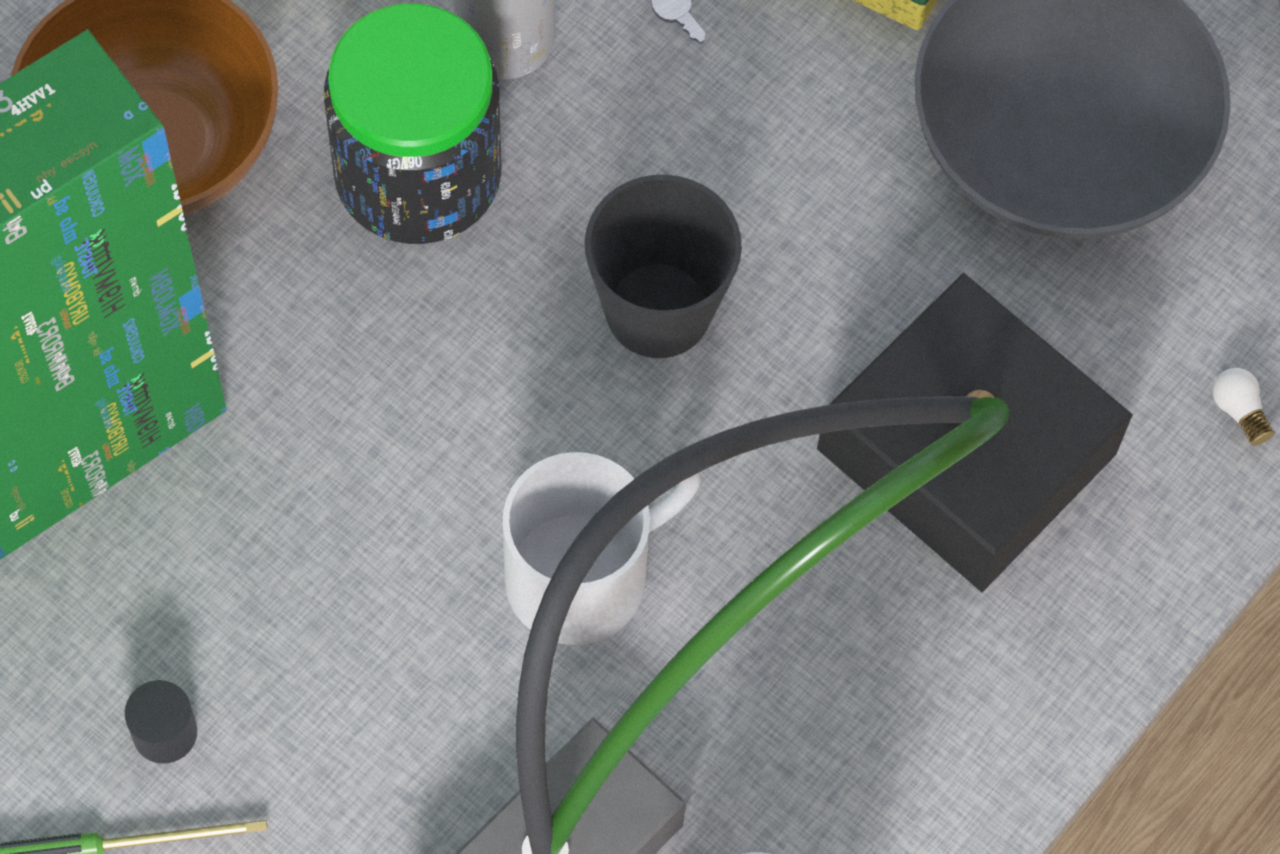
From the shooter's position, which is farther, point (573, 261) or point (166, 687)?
point (573, 261)

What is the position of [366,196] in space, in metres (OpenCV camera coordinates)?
(-0.138, -0.116, 1.687)

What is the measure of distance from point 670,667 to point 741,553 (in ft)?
0.81

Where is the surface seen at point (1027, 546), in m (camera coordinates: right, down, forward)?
(0.194, 0.060, 1.672)

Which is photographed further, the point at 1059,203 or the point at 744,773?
the point at 1059,203

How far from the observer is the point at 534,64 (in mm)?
1758

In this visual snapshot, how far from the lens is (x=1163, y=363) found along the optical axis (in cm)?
171.3

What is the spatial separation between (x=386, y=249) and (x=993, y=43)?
339mm

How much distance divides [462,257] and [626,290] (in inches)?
3.43

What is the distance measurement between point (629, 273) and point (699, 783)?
0.27m

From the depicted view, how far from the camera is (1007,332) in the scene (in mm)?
1655

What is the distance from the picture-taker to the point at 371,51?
1.65m

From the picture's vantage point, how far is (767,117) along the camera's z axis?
1762mm

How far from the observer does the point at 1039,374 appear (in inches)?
64.84

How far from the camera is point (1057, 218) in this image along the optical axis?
1.73 metres

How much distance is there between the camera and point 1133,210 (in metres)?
1.73

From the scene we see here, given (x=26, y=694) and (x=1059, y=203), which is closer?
(x=26, y=694)
